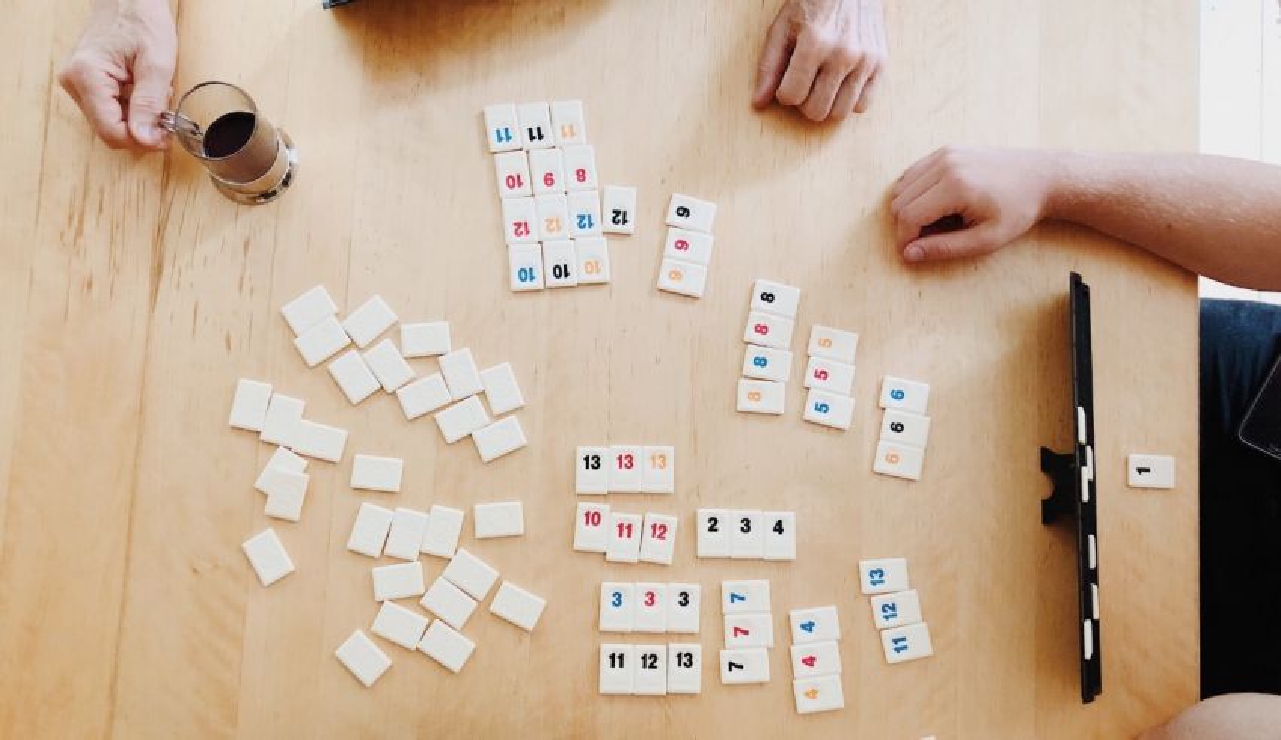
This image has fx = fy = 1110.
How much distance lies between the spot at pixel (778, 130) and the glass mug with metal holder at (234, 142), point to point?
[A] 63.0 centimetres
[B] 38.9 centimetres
B

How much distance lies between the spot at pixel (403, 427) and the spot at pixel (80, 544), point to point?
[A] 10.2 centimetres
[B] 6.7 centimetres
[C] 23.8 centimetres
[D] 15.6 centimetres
C

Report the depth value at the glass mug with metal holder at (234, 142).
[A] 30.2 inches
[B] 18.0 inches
A

